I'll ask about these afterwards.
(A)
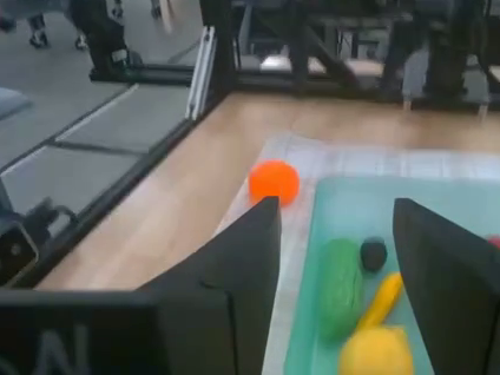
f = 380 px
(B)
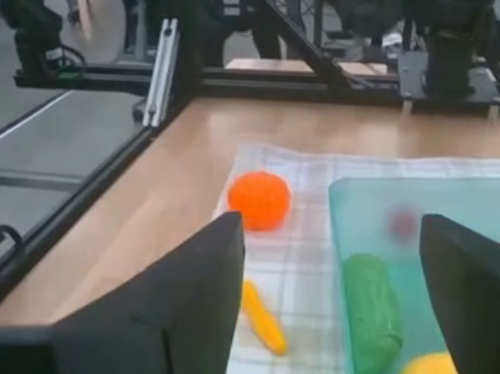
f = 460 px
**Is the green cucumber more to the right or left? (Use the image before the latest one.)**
Right.

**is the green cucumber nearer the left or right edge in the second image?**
Right.

